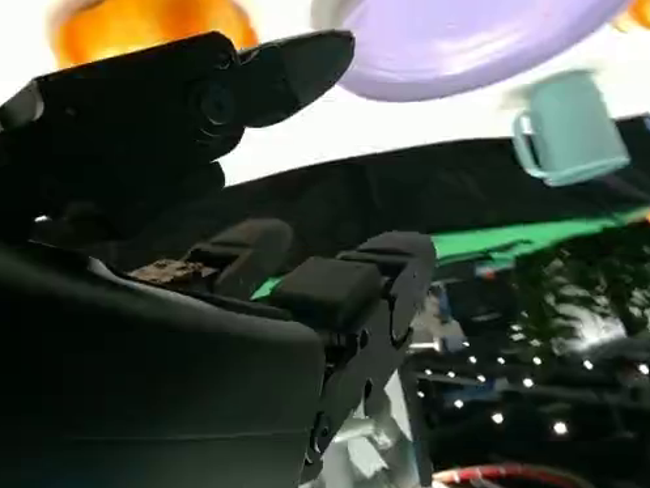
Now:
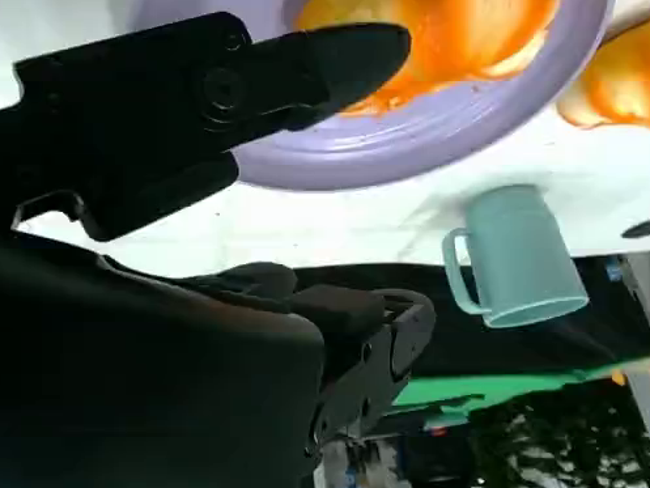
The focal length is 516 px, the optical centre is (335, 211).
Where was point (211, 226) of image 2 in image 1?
[331, 127]
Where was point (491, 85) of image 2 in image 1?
[558, 11]
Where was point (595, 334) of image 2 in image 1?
[633, 182]
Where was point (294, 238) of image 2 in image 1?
[390, 129]
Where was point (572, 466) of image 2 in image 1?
[605, 300]
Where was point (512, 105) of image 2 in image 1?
[575, 25]
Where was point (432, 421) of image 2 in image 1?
[481, 267]
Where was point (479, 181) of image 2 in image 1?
[541, 72]
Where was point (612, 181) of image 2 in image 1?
out of view
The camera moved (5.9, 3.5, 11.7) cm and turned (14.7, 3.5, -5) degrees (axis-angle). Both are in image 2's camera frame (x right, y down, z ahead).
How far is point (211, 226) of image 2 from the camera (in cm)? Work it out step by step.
Match in image 1: (331, 127)
Lens distortion: small
With the camera's turn undone = (331, 127) rotated by (-14.7, -3.5, 5) degrees = (301, 259)
Disparity in x = 301 − 211 = 90 px
Pixels from centre = 301 − 335 = -34 px
Depth = (focal length × move right − pixels from centre × move ahead) / disparity = (516 × 5.9 − (-34) × 11.7) / 90 = (3044.4 − (-397.8)) / 90 = 3442.2 / 90 = 38.2 cm
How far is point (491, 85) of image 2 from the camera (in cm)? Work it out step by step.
Match in image 1: (558, 11)
Lens distortion: small
With the camera's turn undone = (558, 11) rotated by (-14.7, -3.5, 5) degrees = (520, 172)
Disparity in y = 172 − 85 = 87 px
Pixels from centre = 172 − 211 = -39 px
Depth = (focal length × move down − pixels from centre × move ahead) / disparity = (516 × 3.5 − (-39) × 11.7) / 87 = (1806 − (-456.3)) / 87 = 2262.3 / 87 = 26.0 cm
